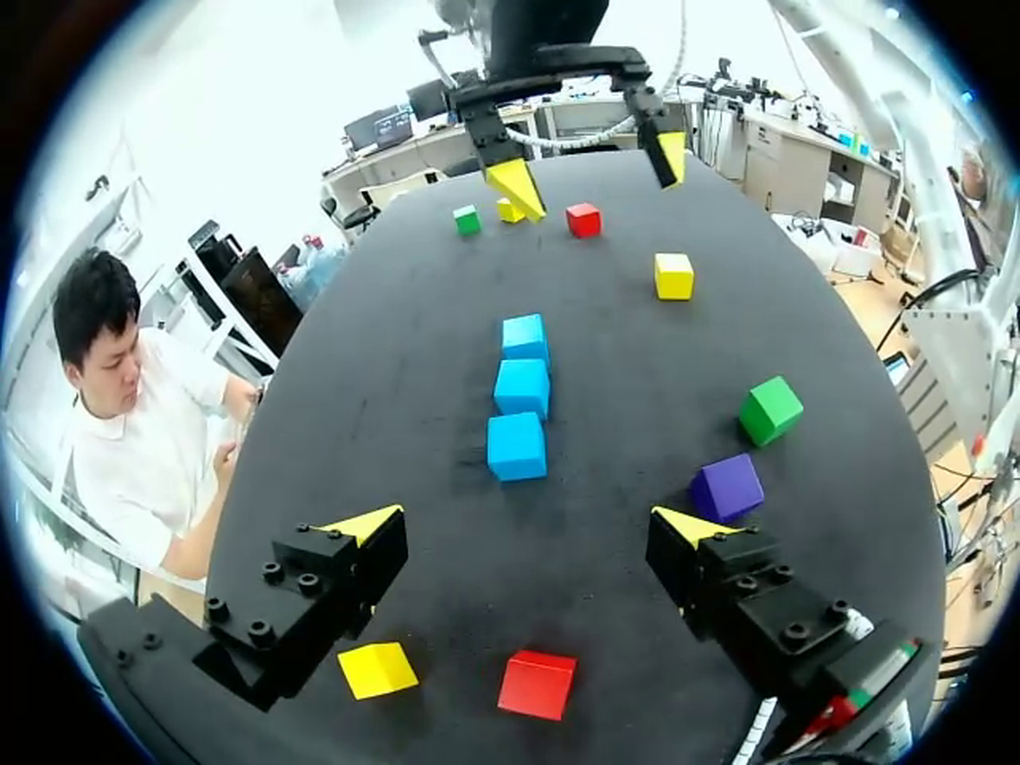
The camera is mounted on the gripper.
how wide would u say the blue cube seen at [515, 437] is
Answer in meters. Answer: Close to 0.032 meters.
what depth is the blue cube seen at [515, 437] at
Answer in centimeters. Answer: Somewhere near 19.1 centimeters.
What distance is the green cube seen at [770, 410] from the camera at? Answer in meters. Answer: It's about 0.163 meters away.
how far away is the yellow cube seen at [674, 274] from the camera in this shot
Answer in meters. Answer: The depth is 0.253 meters.
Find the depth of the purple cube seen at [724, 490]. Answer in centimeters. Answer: The purple cube seen at [724, 490] sits about 14.6 centimeters away.
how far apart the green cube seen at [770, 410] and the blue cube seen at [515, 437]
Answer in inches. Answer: Roughly 6.2 inches in a straight line.
